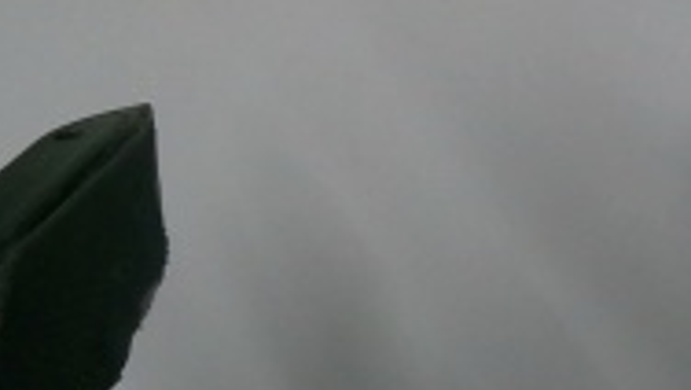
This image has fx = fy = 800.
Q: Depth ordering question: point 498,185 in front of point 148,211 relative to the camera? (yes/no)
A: no
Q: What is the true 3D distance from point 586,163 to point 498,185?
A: roughly 18 millimetres
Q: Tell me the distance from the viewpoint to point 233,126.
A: roughly 174 millimetres
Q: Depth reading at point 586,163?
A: roughly 156 millimetres
